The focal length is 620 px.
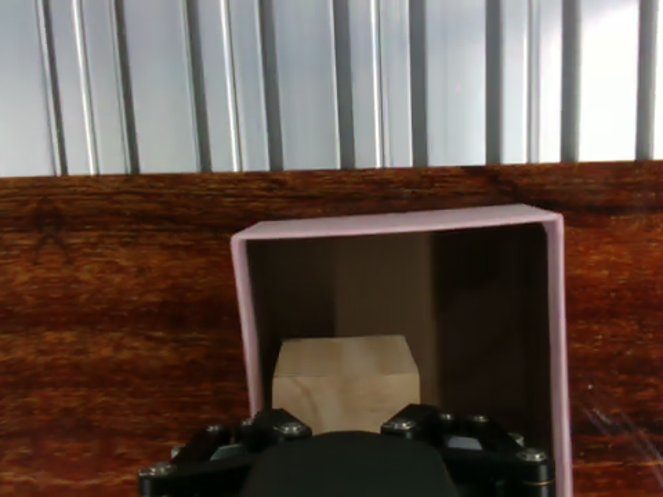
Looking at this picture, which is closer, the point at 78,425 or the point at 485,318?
the point at 485,318

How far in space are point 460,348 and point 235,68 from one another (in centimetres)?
20.0

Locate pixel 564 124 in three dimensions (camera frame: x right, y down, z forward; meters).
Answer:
(0.126, -0.067, 0.336)

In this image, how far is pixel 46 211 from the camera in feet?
1.18

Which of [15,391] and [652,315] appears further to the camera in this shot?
[15,391]

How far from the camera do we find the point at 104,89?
1.140 ft

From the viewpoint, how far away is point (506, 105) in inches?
13.25

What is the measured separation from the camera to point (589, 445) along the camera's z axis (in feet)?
1.19

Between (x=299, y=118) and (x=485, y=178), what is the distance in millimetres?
108

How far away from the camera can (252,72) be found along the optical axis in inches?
13.45

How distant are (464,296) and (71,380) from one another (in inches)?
9.24

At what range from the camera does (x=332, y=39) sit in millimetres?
337

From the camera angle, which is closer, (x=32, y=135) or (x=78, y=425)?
(x=32, y=135)

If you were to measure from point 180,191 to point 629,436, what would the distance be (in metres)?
0.29

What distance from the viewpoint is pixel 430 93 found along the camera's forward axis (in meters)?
0.34

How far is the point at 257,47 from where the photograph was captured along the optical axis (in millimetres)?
340

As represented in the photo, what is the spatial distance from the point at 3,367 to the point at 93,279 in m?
0.08

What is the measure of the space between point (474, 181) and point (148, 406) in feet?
0.75

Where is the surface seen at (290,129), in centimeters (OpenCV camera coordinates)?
(-2.2, -6.6, 34.5)

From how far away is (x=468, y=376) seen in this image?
14.03 inches

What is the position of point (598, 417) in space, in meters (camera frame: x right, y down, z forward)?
(0.156, 0.099, 0.359)
